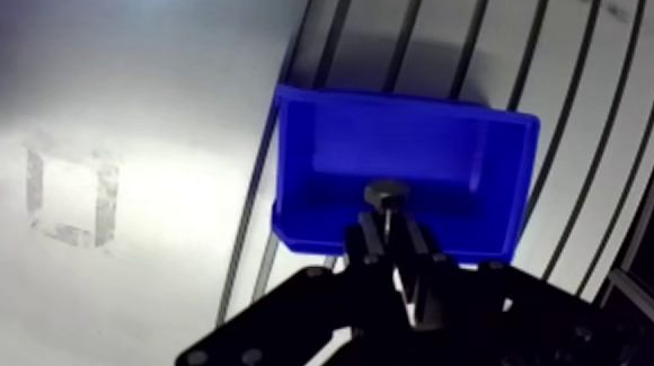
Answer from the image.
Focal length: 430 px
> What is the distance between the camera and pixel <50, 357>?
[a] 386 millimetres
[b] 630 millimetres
a
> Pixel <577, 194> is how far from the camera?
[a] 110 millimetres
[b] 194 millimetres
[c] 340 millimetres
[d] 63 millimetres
c
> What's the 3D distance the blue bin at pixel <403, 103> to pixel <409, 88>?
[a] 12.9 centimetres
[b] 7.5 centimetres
b
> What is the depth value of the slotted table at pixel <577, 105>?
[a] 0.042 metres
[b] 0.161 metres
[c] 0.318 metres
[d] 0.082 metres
c
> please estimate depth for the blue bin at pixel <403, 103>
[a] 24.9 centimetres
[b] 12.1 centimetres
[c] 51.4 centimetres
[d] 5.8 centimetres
a
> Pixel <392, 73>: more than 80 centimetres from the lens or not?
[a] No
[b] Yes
a
